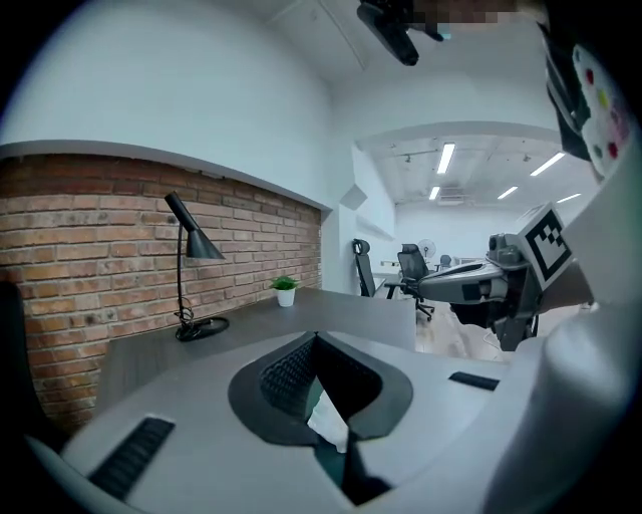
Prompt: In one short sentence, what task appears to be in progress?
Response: The gripper appears to be handling a small white item.

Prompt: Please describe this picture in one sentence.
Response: A wide-angle view from a gripper shows a white item between its dark jaws, a grey desk with a black lamp and a small potted plant beside a brick wall, and an office area with chairs in the background.

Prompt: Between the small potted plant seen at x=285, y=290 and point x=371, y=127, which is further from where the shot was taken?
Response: Point x=371, y=127

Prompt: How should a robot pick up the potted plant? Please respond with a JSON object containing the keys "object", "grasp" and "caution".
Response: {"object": "potted plant", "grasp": "Hold the sides of the pot gently and keep it upright while lifting.", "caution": "Avoid squeezing the leaves or tilting the pot."}

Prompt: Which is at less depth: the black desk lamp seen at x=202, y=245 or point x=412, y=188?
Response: The black desk lamp seen at x=202, y=245

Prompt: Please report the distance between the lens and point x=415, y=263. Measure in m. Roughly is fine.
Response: Approximately 2.5m

